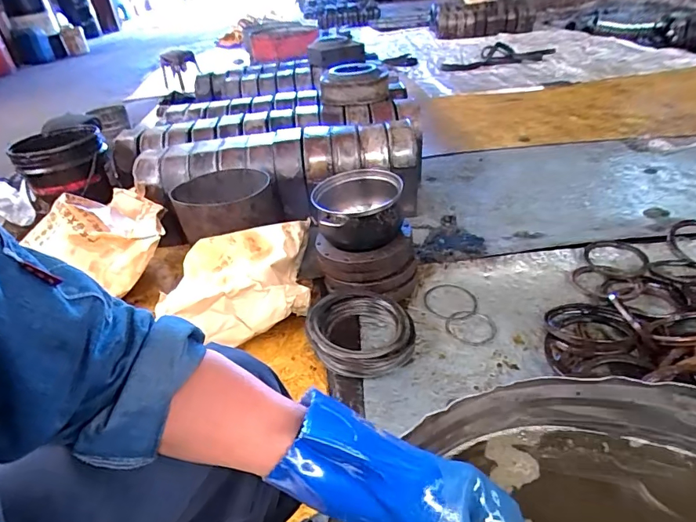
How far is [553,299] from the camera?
1097mm

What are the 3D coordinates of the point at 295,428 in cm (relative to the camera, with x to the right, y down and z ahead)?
(-3.9, 12.5, 33.0)

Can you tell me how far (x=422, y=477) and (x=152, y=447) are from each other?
20.0 cm

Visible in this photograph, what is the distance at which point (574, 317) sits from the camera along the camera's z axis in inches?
39.38

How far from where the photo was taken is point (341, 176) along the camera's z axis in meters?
1.14

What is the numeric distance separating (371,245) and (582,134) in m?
1.84

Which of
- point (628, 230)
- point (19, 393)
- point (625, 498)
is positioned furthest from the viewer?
point (628, 230)

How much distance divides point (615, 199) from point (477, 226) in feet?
1.87

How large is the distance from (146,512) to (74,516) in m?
0.05

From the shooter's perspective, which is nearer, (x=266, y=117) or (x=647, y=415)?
(x=647, y=415)

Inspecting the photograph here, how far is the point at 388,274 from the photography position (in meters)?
1.02

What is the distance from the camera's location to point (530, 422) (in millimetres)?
496

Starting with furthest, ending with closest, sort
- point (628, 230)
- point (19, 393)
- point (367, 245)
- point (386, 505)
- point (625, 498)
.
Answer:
point (628, 230), point (367, 245), point (625, 498), point (386, 505), point (19, 393)

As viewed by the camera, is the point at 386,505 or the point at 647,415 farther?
the point at 647,415

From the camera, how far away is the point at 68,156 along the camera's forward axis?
1528mm

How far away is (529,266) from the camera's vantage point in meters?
1.17

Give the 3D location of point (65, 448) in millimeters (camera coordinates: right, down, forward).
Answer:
(-235, 156, 367)

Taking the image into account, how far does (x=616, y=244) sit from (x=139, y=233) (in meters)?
1.32

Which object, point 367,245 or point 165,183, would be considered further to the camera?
point 165,183

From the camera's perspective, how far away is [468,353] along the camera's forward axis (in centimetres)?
96.0

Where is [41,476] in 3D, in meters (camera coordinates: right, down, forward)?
(-0.245, 0.173, 0.353)

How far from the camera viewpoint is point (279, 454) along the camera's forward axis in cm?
32.4

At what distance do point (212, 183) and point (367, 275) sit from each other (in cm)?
64.0
